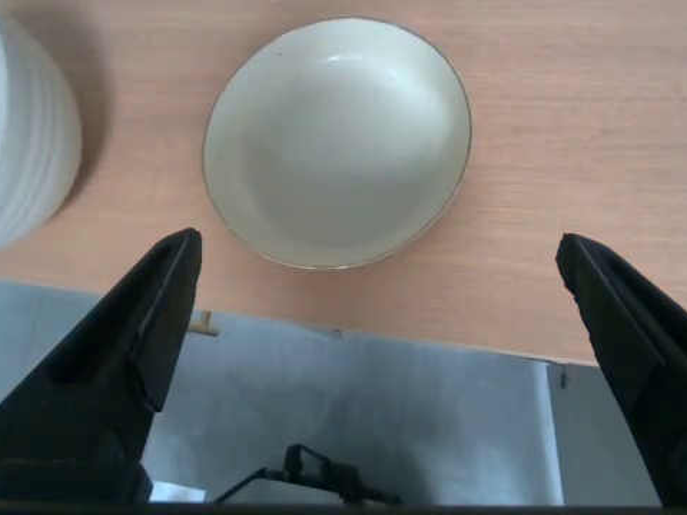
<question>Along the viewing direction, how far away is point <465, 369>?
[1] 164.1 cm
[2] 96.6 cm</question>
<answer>2</answer>
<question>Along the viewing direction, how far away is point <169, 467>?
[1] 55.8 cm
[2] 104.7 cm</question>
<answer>2</answer>
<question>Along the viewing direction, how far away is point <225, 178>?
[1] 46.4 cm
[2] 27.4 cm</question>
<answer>2</answer>
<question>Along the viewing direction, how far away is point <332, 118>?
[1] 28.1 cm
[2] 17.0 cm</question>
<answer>1</answer>
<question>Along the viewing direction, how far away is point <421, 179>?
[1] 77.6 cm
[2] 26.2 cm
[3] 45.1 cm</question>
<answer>2</answer>
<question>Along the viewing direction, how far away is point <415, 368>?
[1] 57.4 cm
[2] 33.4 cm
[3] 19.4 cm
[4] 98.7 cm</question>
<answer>4</answer>
